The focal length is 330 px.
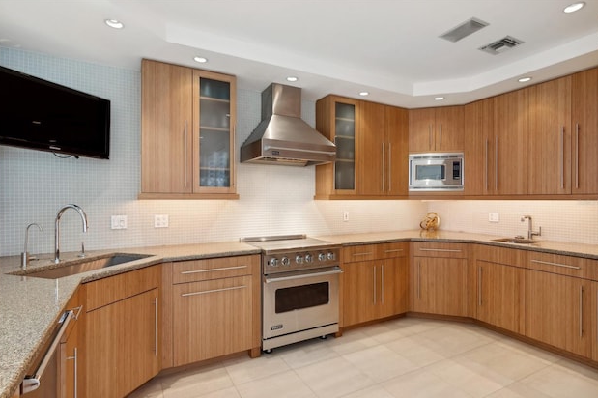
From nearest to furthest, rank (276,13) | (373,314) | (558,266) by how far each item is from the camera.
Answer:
(276,13), (558,266), (373,314)

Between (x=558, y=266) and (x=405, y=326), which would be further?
(x=405, y=326)

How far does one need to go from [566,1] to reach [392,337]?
2859mm

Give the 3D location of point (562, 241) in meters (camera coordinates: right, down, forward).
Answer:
(2.54, 0.41, 3.17)

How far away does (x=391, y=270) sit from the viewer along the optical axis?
136 inches

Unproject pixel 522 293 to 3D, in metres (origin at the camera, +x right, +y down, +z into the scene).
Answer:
(1.99, 0.84, 2.93)

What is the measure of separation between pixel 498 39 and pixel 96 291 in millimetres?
3267

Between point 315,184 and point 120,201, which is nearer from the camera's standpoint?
point 120,201

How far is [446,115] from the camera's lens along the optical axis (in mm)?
3798

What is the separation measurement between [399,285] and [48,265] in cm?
301

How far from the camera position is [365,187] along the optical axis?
11.8 feet

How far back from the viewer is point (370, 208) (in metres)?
4.02

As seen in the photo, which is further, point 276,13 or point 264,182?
point 264,182

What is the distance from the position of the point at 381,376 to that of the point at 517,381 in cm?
97

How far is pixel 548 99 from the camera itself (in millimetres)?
2985

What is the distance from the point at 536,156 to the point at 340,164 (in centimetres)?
182

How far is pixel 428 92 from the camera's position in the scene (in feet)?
11.3

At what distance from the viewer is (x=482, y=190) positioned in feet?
11.6

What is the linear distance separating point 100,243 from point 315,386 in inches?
78.5

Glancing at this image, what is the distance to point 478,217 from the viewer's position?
3999 millimetres

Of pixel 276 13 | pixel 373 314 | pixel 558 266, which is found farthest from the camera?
pixel 373 314

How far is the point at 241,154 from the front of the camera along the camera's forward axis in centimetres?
322

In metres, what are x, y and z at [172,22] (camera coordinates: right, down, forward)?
(-0.88, -1.23, 2.34)
